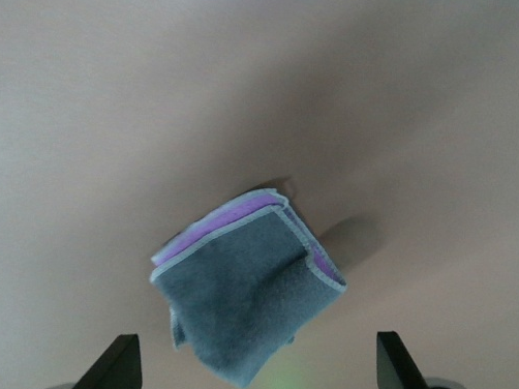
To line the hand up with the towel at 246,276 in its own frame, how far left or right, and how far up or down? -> 1.9 cm to the left and 2.3 cm down
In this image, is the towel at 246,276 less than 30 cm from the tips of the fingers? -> yes
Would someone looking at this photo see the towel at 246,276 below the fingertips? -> no
